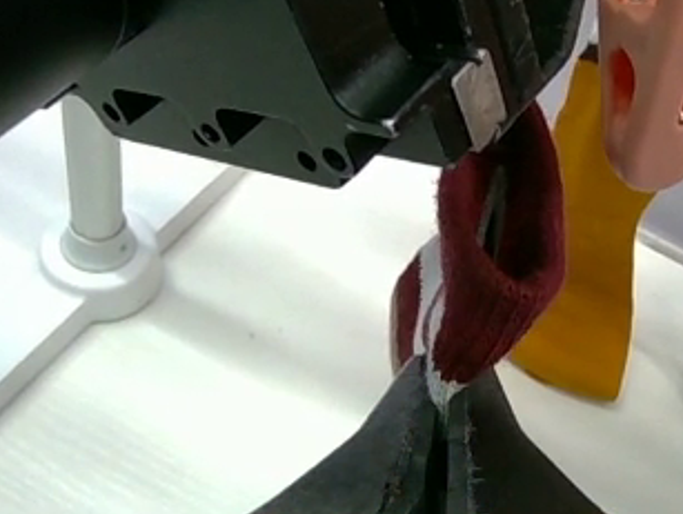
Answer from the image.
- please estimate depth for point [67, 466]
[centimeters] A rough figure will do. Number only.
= 42
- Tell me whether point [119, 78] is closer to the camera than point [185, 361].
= Yes
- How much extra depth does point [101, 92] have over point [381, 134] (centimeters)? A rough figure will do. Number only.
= 2
